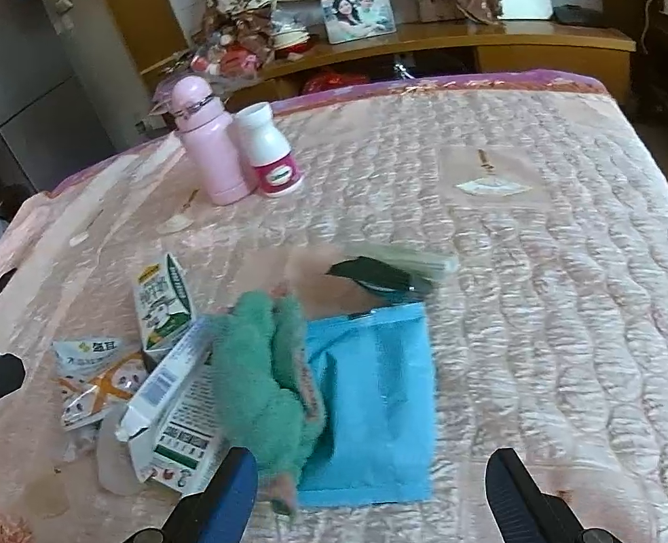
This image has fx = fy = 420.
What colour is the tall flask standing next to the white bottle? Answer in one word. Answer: Pink
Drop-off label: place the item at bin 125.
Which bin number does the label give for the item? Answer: The label gives bin 125.
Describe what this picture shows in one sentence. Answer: A gripper reaches over a quilted bed cover with a green plush toy, a blue packet, some cartons and wrappers, and two upright bottles, with a cluttered wooden shelf behind.
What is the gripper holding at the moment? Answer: The gripper isn't holding anything.
Estimate how far from the lens the blue packet near <380, 404> is. Answer: Approximately 217 mm.
